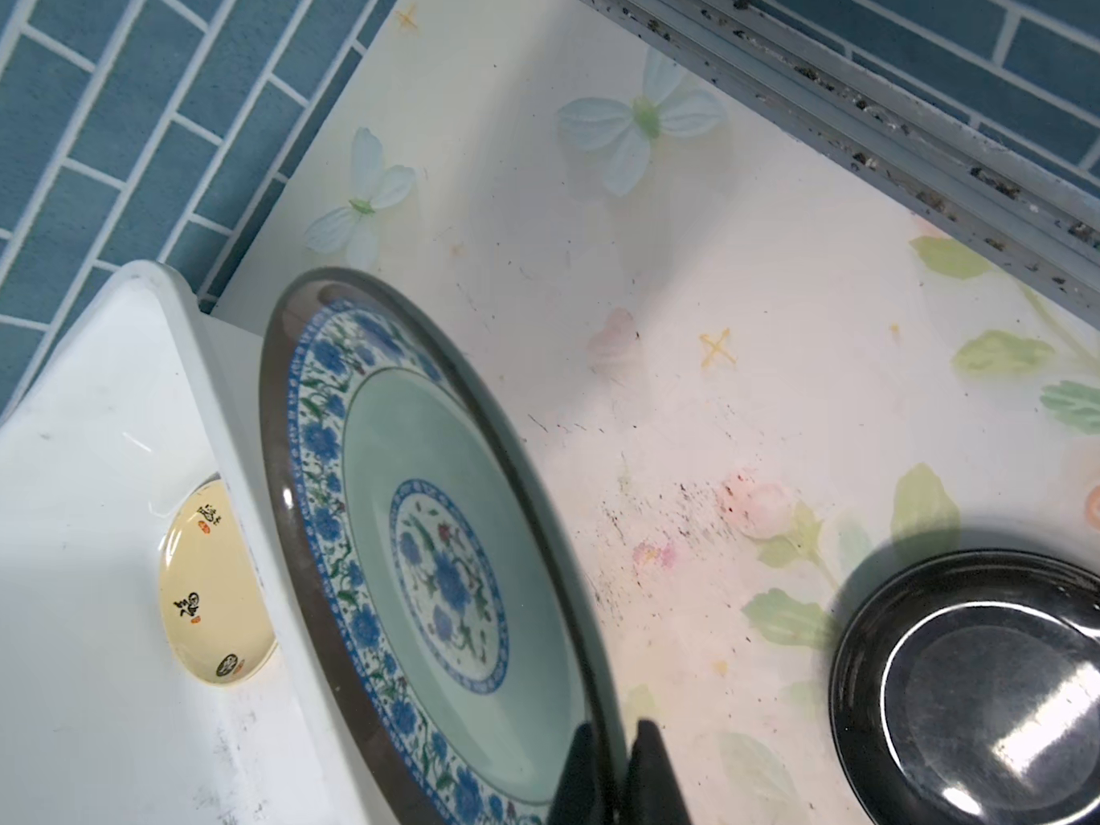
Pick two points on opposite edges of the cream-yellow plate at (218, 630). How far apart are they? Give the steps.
Actual size ≈ 14.1 cm
Edges: (180, 509), (235, 681)
Size in the image = √((235 - 180)² + (681 - 509)²) = 181 px
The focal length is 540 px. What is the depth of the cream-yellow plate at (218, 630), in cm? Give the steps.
Depth = focal length · actual size / size in the image = 540 · 14.1 / 181 = 42.1 cm
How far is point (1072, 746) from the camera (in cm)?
25.2
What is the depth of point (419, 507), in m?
0.14
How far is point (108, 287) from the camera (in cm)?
30.6
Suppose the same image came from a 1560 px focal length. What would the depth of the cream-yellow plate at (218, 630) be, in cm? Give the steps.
Depth = focal length · actual size / size in the image = 1560 · 14.1 / 181 = 121.5 cm
